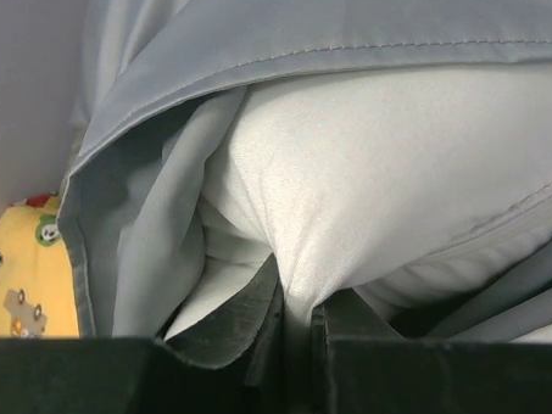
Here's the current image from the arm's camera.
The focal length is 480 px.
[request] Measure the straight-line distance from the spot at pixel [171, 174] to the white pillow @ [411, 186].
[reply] roughly 67 millimeters
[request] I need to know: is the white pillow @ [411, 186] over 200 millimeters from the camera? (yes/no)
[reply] no
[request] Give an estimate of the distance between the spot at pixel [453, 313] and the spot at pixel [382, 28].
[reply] roughly 96 millimeters
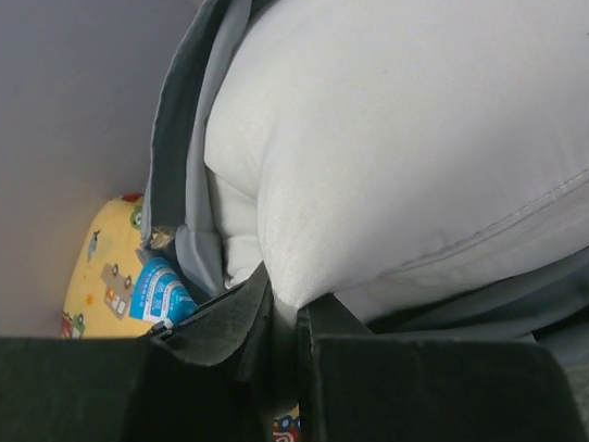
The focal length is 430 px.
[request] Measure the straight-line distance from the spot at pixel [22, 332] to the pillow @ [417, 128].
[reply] roughly 772 millimeters
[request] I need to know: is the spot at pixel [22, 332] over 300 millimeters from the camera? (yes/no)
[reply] yes
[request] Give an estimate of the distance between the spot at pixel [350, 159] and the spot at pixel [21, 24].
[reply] roughly 723 millimeters
